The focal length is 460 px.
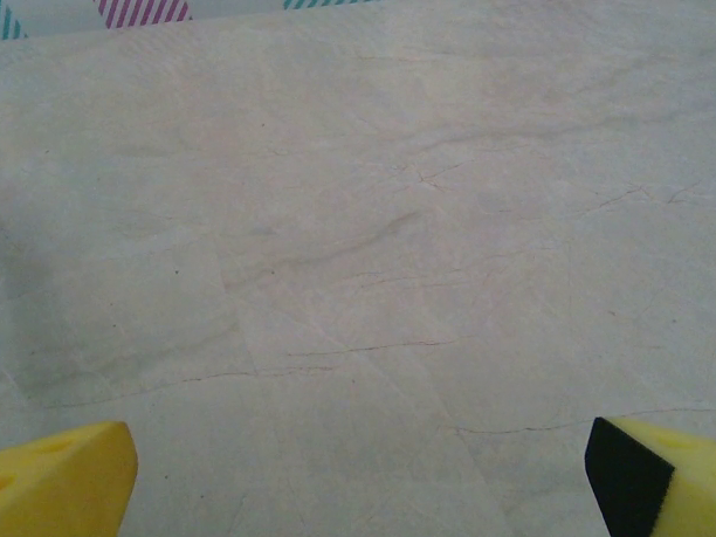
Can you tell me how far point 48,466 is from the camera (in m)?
0.07

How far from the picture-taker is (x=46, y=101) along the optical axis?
33.7 cm

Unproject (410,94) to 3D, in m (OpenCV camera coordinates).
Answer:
(0.032, -0.107, 0.281)

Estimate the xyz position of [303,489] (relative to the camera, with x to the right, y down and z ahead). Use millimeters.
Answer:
(-18, 71, 147)

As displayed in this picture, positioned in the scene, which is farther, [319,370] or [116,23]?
[116,23]

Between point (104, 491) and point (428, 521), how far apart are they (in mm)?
94

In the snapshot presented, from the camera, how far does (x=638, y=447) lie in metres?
0.08

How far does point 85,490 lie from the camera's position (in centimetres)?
7.7

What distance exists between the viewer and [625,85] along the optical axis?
0.852ft

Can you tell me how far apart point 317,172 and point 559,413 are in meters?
0.16

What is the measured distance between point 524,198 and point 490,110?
0.07 meters

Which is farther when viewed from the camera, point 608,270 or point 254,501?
point 608,270

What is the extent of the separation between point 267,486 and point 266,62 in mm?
287

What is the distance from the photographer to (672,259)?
18.4 cm

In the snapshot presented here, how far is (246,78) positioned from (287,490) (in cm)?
27.1

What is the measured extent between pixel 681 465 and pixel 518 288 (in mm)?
118

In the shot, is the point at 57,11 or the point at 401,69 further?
the point at 57,11

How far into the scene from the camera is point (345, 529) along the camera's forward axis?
0.455 feet

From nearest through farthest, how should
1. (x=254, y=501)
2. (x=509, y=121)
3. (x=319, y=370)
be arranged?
(x=254, y=501) < (x=319, y=370) < (x=509, y=121)

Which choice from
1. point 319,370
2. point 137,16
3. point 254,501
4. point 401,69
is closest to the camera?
point 254,501

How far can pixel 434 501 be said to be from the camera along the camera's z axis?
0.461 ft

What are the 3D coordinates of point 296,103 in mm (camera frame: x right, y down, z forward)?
(-39, -104, 291)

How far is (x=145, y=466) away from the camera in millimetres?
158
